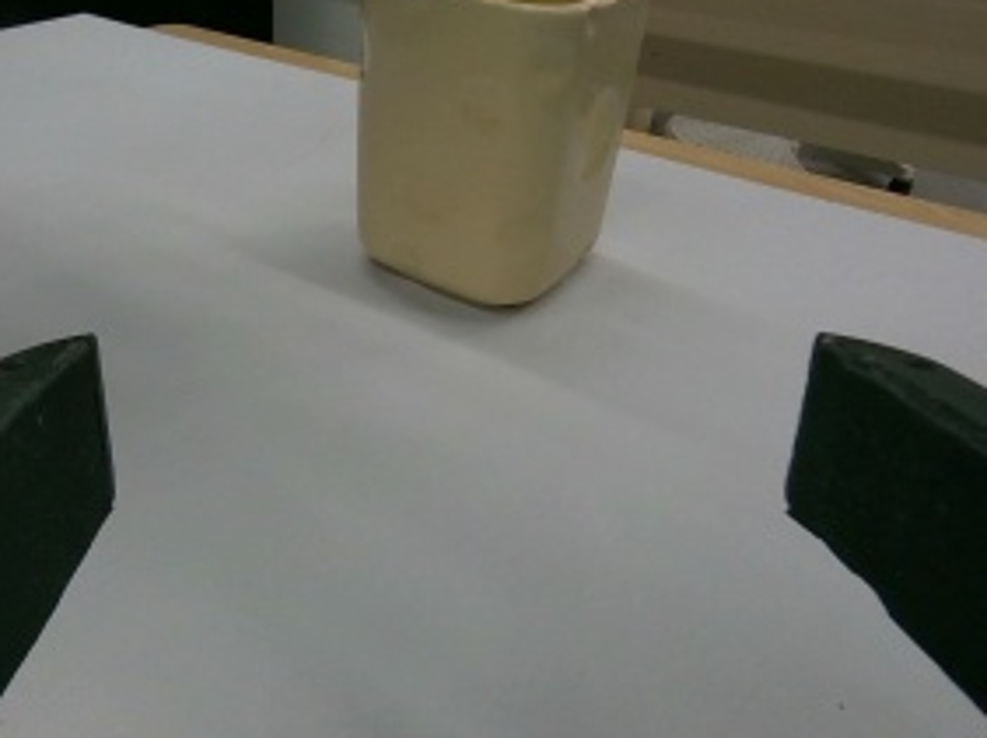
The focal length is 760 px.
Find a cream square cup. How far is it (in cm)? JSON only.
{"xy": [498, 120], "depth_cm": 23.8}
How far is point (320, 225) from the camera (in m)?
0.339
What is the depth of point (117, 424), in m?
0.226
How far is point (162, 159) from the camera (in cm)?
39.9
